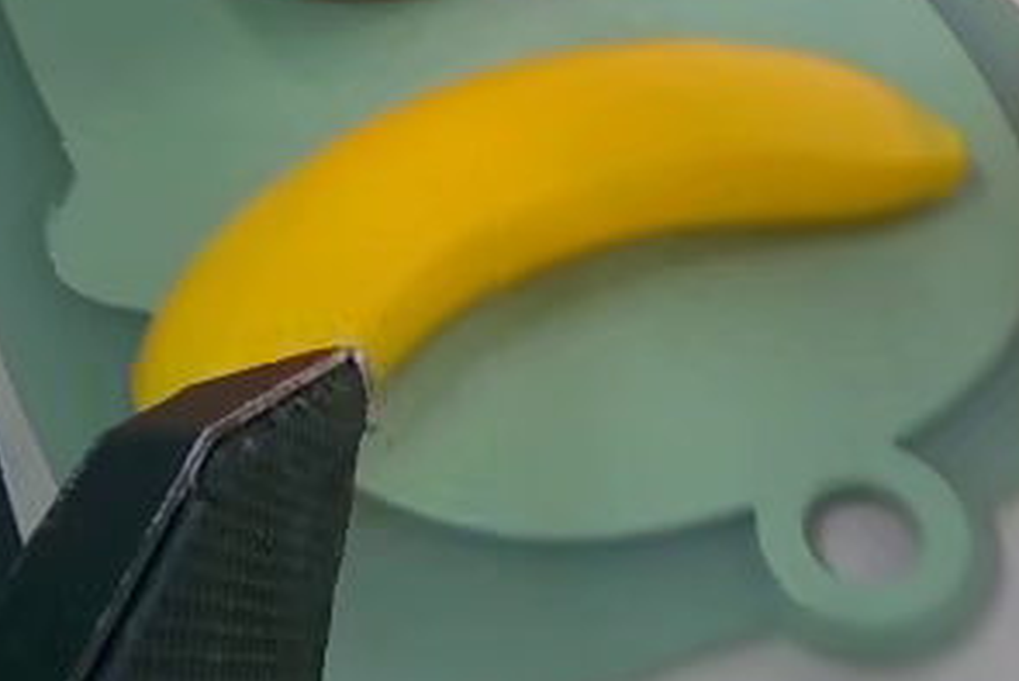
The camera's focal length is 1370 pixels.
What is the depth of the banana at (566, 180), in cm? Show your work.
True size ≈ 12.8 cm
Endpoints: (157, 312), (880, 80)
Apparent size = sqrt((880 - 157)^2 + (312 - 80)^2) = 759 px
Depth = focal length * true size / apparent size = 1370 * 12.8 / 759 = 23.1 cm
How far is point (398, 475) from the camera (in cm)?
21.2
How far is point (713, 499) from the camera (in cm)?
21.5
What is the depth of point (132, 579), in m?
0.065
